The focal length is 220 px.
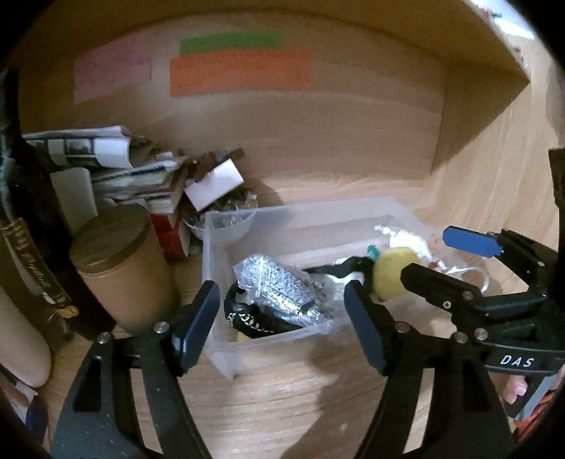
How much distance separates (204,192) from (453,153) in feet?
1.570

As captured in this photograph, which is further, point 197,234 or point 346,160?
point 346,160

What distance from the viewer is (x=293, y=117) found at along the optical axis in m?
0.297

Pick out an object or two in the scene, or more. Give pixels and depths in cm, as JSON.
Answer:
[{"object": "scourer", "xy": [278, 289], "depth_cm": 13.5}]

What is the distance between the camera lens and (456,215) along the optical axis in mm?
358

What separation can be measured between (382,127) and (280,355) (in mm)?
386

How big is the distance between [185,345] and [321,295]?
0.323 ft

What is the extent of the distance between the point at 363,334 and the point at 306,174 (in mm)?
308

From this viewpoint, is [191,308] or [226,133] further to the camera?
[226,133]

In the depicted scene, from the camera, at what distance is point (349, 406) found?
132mm

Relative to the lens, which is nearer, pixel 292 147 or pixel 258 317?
pixel 258 317

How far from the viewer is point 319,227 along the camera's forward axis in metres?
0.283

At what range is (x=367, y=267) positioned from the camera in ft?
0.565

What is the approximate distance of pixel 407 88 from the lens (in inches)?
11.56

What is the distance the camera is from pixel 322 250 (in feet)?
0.996

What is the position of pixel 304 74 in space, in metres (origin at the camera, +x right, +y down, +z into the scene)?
(0.031, -0.227, 0.260)

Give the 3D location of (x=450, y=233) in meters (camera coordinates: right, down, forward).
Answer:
(0.147, 0.004, 0.150)

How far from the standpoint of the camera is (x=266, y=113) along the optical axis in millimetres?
285
